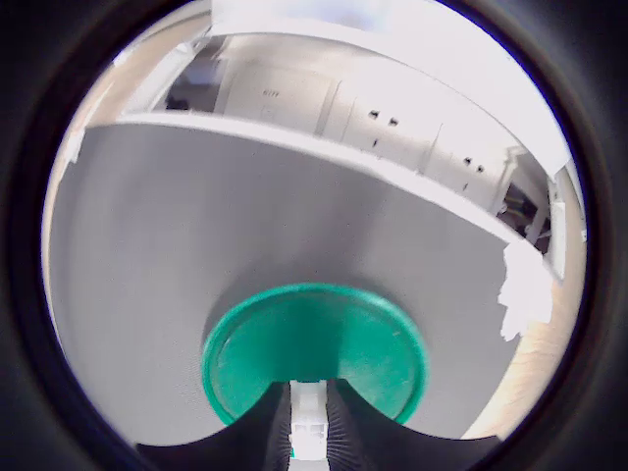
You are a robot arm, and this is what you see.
<question>For this image, determine the depth of the spot at (427, 187).
(A) 2 cm (B) 19 cm (C) 9 cm (D) 5 cm</question>
<answer>C</answer>
<question>I want to know how far the spot at (141, 297) is from the camera.
(A) 9 cm (B) 5 cm</question>
<answer>A</answer>
<question>Estimate the true distance between the spot at (222, 246) and the spot at (427, 187).
(A) 8 cm (B) 5 cm</question>
<answer>A</answer>
<question>distance from camera to the spot at (142, 268)?
(A) 18 cm (B) 4 cm (C) 9 cm</question>
<answer>C</answer>
<question>Depth of the spot at (237, 268) from the viewer?
(A) 4 cm (B) 9 cm (C) 18 cm</question>
<answer>B</answer>
<question>The spot at (359, 372) closer than 6 cm to the lens?
(A) No (B) Yes</question>
<answer>A</answer>
